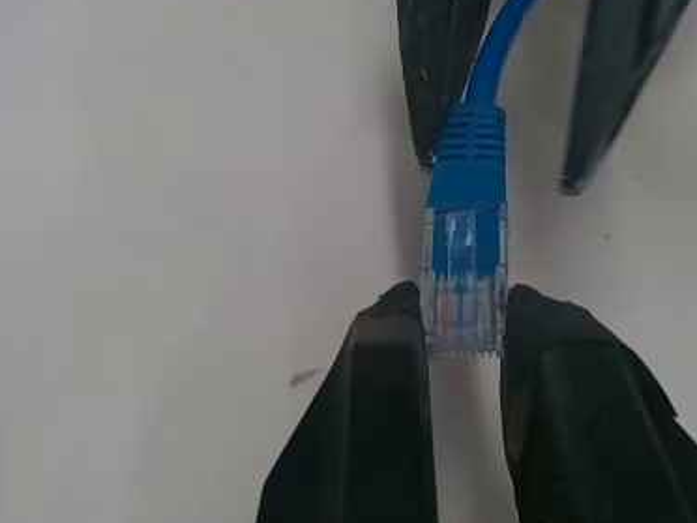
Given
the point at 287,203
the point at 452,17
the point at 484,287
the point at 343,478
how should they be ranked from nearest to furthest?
the point at 343,478 → the point at 484,287 → the point at 452,17 → the point at 287,203

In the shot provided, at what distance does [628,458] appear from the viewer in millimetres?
64

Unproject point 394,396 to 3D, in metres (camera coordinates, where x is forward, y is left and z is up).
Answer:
(0.072, -0.005, -0.013)

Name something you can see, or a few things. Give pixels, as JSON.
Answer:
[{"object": "blue ethernet cable", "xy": [463, 197]}]

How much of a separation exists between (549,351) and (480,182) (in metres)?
0.03

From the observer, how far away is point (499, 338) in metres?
0.09

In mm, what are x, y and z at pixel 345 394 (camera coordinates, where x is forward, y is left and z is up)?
(73, 0, -13)

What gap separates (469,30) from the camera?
4.82 inches

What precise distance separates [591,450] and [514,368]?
0.02m

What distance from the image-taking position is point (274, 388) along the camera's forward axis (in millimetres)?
157

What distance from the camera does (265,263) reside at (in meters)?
0.18

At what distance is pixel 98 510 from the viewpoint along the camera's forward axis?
15.0 cm

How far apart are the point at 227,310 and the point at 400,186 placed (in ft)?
0.17

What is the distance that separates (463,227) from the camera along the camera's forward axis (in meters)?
0.10

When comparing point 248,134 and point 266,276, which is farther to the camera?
point 248,134

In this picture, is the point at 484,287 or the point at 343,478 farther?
the point at 484,287

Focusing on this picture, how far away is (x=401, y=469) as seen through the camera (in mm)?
65
